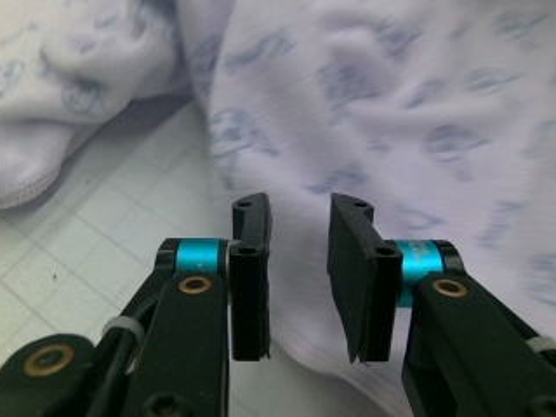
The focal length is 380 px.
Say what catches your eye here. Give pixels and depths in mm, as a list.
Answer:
- ribbed cuff (6, 174): 165 mm

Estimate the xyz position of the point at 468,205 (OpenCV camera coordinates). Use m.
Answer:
(0.080, -0.001, 0.162)

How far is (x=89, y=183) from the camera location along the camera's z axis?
0.572 feet

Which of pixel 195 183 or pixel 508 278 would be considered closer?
pixel 508 278

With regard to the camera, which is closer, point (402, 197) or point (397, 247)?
point (397, 247)

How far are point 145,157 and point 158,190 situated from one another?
0.022 metres

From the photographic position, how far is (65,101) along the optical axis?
0.547 ft

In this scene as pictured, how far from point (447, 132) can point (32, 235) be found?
0.628ft

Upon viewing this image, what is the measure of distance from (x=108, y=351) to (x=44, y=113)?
148mm

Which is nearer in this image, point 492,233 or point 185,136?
point 492,233

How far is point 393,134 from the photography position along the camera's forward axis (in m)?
0.174

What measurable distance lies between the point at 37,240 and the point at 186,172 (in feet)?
0.234

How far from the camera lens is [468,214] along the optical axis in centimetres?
16.2

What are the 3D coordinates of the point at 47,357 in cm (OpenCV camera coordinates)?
(-3.5, 2.2, 5.5)

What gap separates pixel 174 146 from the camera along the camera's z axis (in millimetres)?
185

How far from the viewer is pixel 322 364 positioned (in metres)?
0.129

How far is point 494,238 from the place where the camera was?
0.155m

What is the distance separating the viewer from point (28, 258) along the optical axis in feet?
0.509
